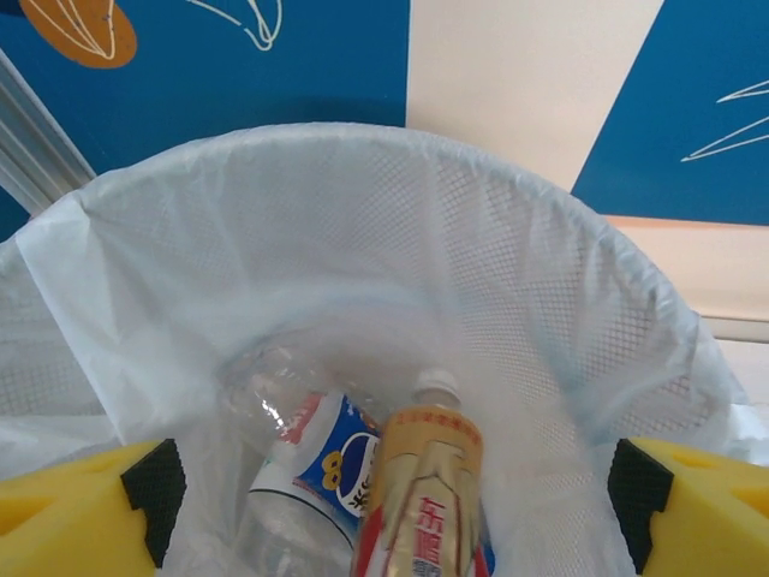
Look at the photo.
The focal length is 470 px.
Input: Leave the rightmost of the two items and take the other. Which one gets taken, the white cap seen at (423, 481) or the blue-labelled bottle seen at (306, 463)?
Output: The blue-labelled bottle.
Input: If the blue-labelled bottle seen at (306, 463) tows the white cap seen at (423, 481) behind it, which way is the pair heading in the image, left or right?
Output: Left.
